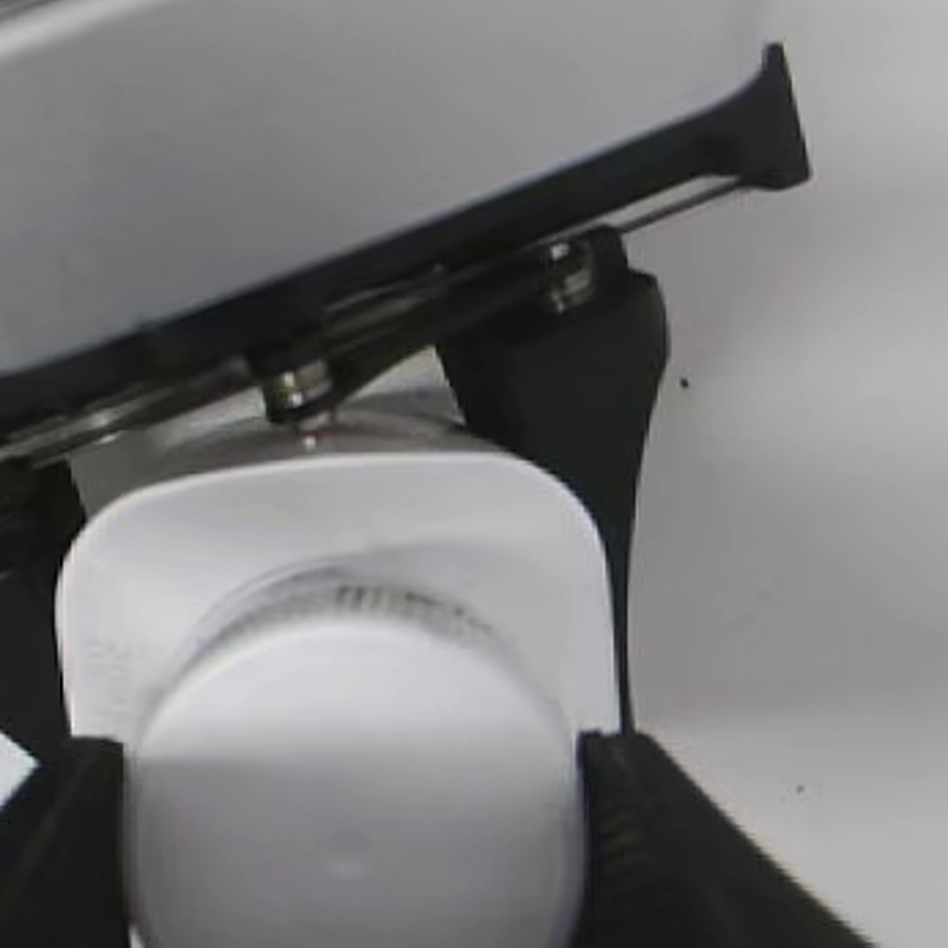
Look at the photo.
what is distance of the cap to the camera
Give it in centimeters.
10.9 centimetres.
